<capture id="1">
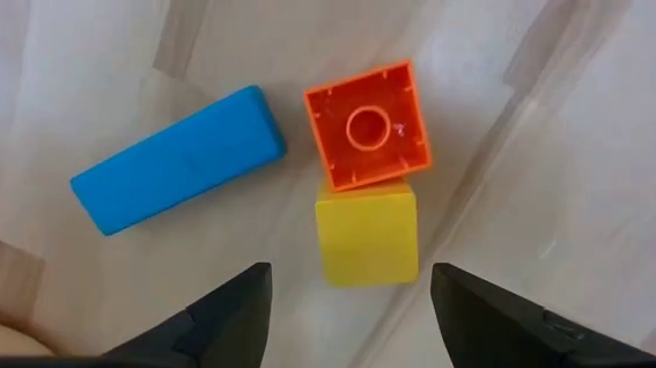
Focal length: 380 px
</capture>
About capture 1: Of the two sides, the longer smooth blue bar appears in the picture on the left.
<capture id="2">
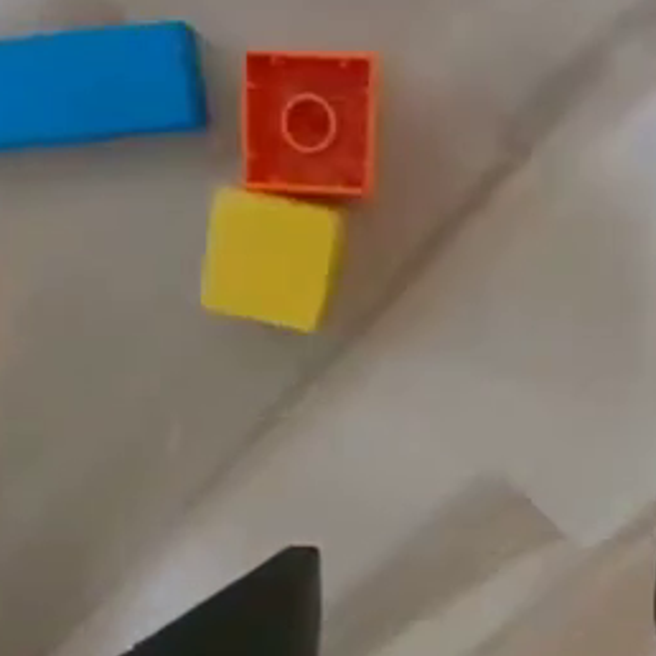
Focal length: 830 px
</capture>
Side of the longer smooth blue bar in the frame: left.
